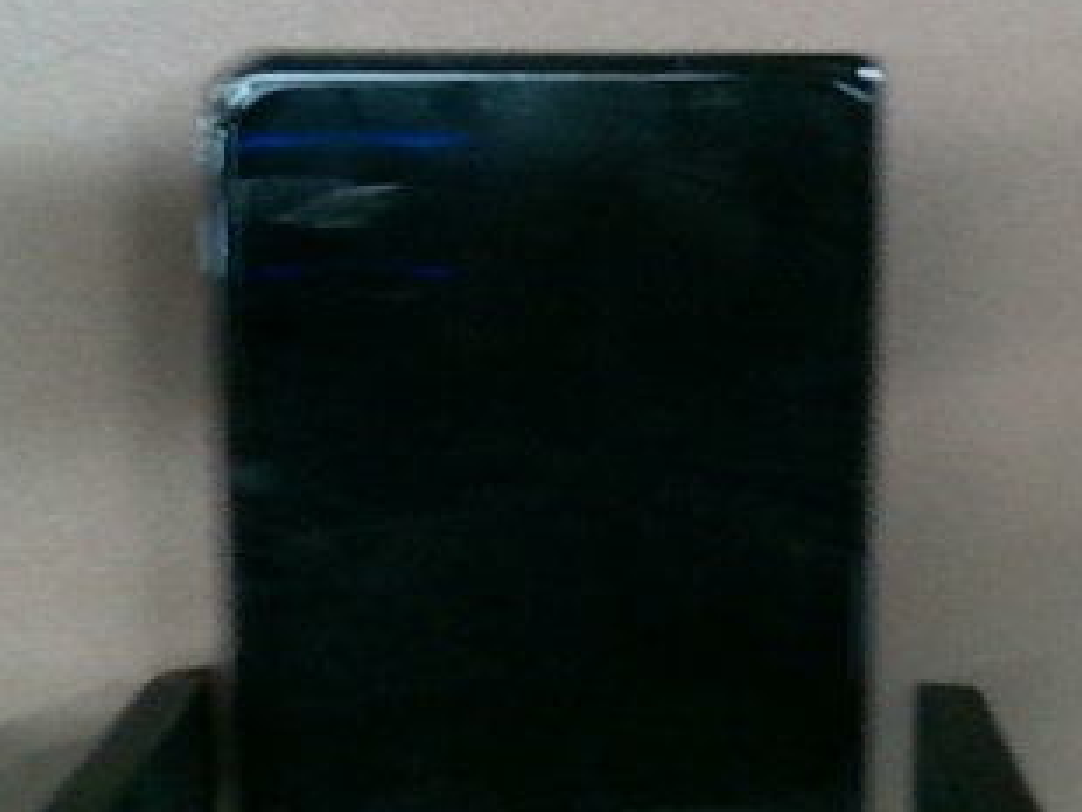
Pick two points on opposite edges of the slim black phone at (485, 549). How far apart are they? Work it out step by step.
Physical span ≈ 6.3 cm
Edges: (232, 549), (866, 549)
Span in the image = 866 − 232 = 634 px
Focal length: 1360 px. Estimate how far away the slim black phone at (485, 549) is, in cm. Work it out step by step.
Distance = focal length × physical span ÷ span in the image = 1360 × 6.3 ÷ 634 = 13.5 cm
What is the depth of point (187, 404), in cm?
14.6
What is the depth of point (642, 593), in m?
0.136
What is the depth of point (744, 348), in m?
0.134
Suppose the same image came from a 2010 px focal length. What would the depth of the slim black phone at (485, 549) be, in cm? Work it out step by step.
Distance = focal length × physical span ÷ span in the image = 2010 × 6.3 ÷ 634 = 20.0 cm
